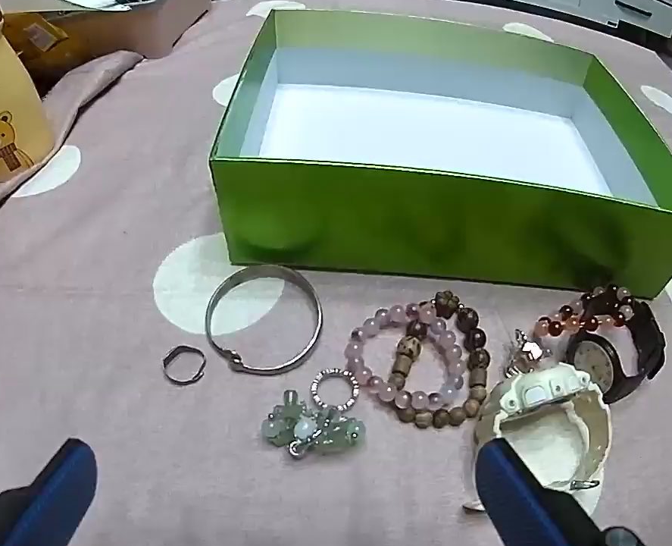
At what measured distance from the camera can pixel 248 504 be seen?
0.176m

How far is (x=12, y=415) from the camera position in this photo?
0.187 m

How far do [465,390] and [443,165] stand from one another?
0.168m

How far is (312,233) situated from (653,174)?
0.777 ft

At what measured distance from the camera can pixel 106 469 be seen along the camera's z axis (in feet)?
0.585

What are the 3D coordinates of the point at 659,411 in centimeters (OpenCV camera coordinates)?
(18.7, 7.3, 21.0)

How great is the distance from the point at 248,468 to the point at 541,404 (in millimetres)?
128

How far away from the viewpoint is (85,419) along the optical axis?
0.630 feet

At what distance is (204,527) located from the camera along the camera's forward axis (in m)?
0.168

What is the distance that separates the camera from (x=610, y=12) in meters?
1.624

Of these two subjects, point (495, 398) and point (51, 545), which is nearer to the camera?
point (51, 545)

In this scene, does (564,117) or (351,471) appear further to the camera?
(564,117)

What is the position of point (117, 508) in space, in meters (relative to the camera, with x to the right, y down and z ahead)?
(-0.094, 0.102, 0.168)

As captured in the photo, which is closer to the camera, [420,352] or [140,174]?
[420,352]

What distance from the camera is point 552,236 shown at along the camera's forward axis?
223 mm

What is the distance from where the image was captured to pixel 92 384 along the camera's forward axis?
20.4cm

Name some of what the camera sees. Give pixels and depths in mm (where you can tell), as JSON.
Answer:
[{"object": "open green box", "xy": [436, 230], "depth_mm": 226}, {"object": "silver bangle", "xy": [264, 320]}, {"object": "small ring", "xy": [182, 365]}]

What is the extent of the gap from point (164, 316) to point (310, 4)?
1.521ft
